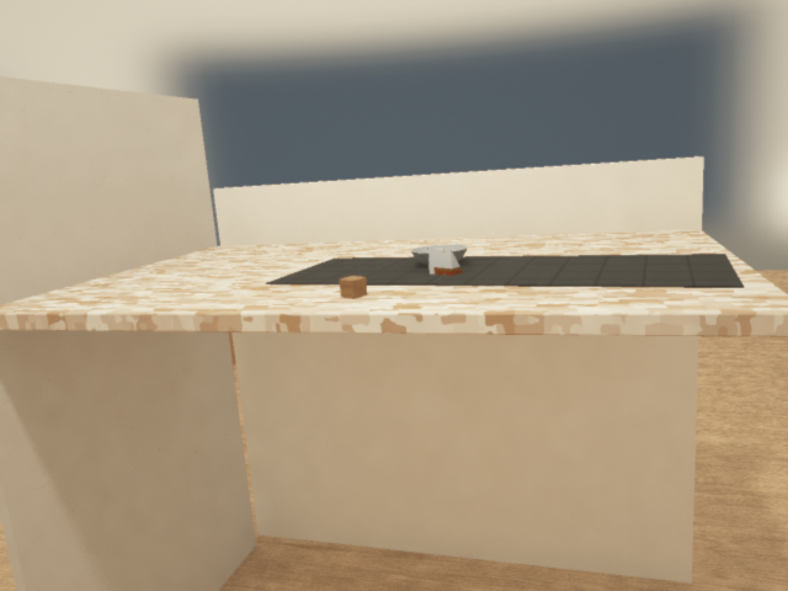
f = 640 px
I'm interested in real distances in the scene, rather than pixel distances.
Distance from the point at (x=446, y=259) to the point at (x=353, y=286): 17.8 cm
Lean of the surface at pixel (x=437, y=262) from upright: 0 deg
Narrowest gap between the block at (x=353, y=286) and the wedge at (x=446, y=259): 15.3 cm
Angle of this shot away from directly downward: 78 deg
